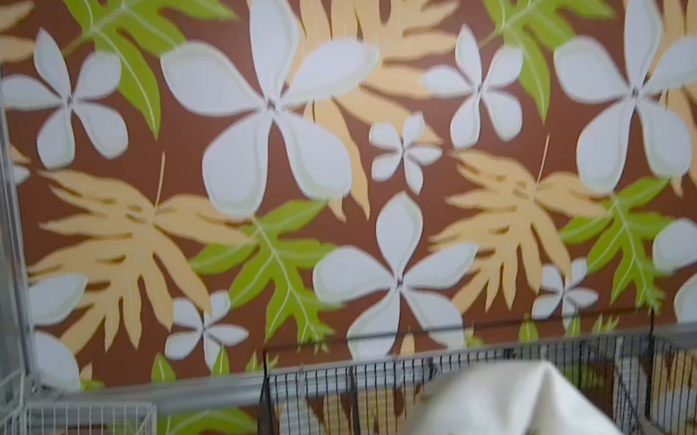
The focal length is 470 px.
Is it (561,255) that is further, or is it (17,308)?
(561,255)

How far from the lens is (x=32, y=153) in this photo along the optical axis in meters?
0.57

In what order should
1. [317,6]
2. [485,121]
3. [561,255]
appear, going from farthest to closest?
[561,255] → [485,121] → [317,6]

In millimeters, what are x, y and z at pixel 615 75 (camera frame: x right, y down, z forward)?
(370, -183, 615)

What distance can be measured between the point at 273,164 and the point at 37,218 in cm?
27.7

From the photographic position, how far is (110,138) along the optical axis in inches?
22.67

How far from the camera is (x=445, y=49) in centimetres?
58.9

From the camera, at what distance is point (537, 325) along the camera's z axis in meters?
0.66

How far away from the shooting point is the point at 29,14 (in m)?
0.55

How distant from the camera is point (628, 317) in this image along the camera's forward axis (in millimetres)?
674

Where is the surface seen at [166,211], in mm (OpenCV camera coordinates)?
(-218, -7, 594)

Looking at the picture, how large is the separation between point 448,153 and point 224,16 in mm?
315

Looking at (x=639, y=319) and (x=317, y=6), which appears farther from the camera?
(x=639, y=319)

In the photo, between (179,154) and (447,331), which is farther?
(447,331)

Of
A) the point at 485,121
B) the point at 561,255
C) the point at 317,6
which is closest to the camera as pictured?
the point at 317,6

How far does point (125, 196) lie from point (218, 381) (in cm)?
24.3

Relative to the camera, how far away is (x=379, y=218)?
618 millimetres

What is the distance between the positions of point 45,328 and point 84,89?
10.80 inches

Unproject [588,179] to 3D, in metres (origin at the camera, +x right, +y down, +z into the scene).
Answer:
(0.340, -0.051, 0.635)

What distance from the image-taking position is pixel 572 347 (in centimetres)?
65.7

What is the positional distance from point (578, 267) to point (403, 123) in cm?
32.4

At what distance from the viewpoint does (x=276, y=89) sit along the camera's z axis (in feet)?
1.91

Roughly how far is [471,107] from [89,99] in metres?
0.46
